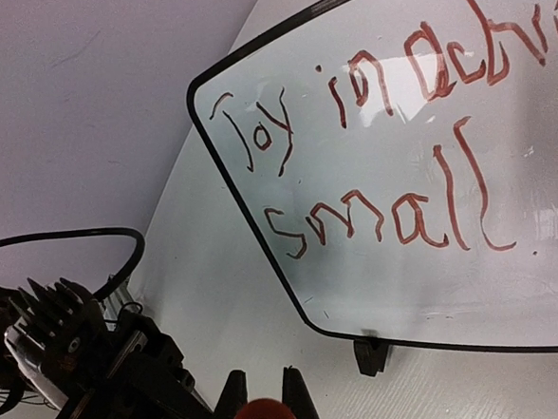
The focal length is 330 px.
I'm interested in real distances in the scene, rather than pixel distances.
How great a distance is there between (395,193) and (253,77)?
90 millimetres

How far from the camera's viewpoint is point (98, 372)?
0.140 meters

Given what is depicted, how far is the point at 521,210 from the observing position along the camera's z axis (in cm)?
11.5

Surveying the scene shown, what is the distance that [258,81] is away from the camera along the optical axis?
15.6 cm

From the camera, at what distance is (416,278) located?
169 mm

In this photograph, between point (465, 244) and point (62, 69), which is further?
point (62, 69)

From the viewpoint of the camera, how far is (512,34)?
84mm

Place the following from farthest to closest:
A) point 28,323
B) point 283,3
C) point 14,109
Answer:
point 283,3
point 14,109
point 28,323

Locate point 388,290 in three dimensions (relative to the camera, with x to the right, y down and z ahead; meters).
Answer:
(0.066, 0.048, 0.186)

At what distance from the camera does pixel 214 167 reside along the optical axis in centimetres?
50.1

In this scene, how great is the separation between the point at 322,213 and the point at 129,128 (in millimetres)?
520

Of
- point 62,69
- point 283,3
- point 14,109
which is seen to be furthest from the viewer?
point 283,3

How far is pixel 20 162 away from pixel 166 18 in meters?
0.397

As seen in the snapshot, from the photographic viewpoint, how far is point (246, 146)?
0.186m

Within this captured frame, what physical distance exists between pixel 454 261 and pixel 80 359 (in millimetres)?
176

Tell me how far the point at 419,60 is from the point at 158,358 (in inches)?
7.96

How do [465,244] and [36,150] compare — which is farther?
[36,150]

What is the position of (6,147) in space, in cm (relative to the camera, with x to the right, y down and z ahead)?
(-47.6, -11.2, 42.7)

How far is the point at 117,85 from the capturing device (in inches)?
21.05

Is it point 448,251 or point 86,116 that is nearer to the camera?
point 448,251

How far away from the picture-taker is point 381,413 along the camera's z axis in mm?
214

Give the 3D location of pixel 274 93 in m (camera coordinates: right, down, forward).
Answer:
(-0.002, -0.057, 0.155)

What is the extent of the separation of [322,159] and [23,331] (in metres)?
0.148
